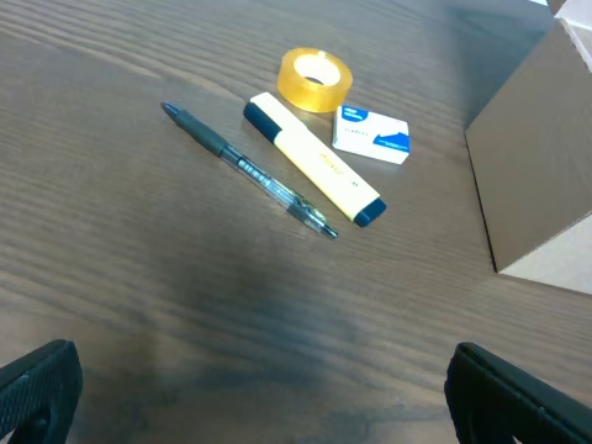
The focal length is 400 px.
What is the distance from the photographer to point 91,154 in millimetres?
230

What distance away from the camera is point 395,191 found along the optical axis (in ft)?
0.927

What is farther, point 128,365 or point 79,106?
point 79,106

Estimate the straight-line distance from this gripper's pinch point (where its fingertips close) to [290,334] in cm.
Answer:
11.4

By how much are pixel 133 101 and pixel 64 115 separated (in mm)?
44

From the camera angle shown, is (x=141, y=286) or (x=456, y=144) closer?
(x=141, y=286)

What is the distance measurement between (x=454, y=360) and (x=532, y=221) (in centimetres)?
18.3

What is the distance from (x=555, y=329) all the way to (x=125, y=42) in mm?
351

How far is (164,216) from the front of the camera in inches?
8.73

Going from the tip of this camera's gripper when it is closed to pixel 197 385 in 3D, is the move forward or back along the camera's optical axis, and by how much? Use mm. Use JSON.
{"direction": "forward", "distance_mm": 85}

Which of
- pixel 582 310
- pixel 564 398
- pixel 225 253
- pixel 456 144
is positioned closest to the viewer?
pixel 564 398

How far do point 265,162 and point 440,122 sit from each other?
16.5 centimetres

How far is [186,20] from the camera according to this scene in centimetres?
32.7

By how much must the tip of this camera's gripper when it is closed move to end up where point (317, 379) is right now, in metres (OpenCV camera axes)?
(0.019, 0.043, 0.103)

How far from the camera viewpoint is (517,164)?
0.882 ft

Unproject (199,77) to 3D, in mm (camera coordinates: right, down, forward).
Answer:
(-72, -108, 293)

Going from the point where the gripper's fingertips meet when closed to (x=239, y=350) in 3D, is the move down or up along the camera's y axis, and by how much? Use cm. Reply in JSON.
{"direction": "down", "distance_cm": 2.9}

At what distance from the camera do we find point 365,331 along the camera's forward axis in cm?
21.9

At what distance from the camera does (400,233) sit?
0.863 ft

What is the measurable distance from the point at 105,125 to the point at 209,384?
0.560ft

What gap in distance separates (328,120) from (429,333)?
0.165 meters

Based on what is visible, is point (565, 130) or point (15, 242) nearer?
point (15, 242)

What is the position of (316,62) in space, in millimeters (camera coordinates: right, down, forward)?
(15, -123, 311)

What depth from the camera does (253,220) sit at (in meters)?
0.237

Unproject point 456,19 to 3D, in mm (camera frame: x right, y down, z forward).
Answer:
(177, -225, 458)

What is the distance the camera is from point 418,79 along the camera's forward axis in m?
0.369

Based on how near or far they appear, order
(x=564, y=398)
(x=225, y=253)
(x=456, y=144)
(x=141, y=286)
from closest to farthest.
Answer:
(x=564, y=398), (x=141, y=286), (x=225, y=253), (x=456, y=144)
